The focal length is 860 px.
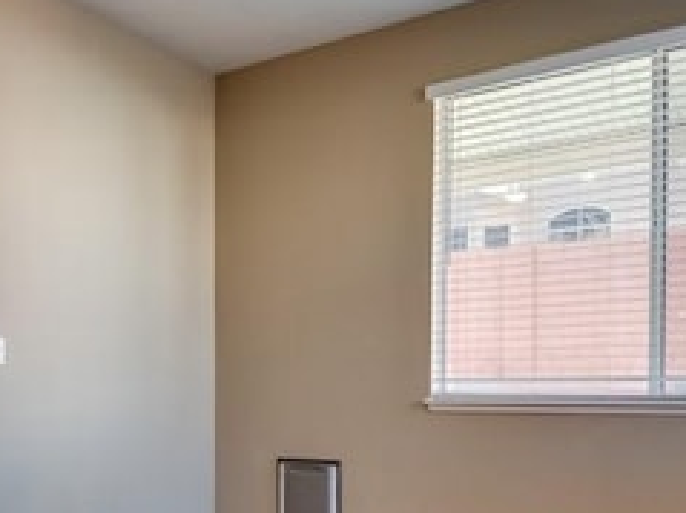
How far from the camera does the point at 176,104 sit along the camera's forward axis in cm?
463

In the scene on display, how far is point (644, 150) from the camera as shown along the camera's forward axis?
3847 mm

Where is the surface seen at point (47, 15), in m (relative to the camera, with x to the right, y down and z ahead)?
(-1.32, -1.06, 3.84)

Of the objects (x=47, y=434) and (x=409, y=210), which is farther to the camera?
(x=409, y=210)

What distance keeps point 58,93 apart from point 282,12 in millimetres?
1106

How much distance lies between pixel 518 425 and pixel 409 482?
0.59 metres

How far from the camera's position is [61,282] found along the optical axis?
3782mm

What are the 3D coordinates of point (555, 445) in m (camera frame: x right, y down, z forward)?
(0.89, 0.83, 3.81)

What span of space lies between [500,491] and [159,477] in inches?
65.6

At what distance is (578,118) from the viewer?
399cm

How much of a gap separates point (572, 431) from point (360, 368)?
1.04 m

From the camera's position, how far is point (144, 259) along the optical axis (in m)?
4.29

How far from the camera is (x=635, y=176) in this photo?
385cm

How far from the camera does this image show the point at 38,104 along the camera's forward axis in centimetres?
375

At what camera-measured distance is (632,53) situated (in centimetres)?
388

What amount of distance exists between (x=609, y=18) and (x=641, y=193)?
0.74 meters

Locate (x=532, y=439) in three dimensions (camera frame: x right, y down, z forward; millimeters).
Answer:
(803, 813, 3857)

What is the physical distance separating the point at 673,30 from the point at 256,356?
7.77ft

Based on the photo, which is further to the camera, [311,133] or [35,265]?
[311,133]

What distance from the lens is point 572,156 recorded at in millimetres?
3986

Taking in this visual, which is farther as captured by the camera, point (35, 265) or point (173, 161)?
point (173, 161)
